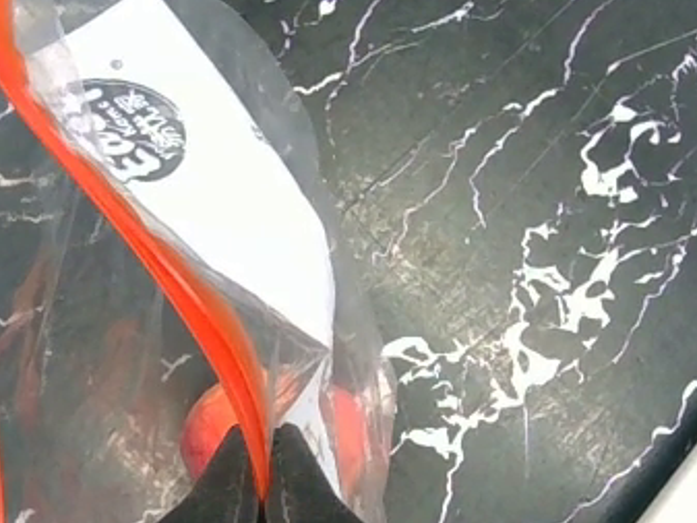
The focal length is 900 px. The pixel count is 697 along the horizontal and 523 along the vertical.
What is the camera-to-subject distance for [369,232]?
1.253ft

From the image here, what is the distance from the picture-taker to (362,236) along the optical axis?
382mm

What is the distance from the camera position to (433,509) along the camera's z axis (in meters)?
0.379

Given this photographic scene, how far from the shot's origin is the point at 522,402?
0.384 m

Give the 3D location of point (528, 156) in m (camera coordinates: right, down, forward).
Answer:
(0.074, -0.043, 0.388)

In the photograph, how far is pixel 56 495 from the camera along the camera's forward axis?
254mm

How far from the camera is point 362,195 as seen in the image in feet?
1.254

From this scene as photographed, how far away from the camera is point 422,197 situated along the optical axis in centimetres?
38.4

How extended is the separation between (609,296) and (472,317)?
5.8 centimetres

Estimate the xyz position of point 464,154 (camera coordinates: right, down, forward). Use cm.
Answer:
(4.7, -4.4, 38.6)

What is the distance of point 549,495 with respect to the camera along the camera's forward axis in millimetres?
383

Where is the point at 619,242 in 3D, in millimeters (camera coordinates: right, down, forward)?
(113, -7, 389)

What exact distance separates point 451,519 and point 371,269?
11.2 centimetres

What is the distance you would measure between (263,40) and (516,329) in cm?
16.1

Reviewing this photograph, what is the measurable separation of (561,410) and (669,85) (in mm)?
143

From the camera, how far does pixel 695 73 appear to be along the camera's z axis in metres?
0.394
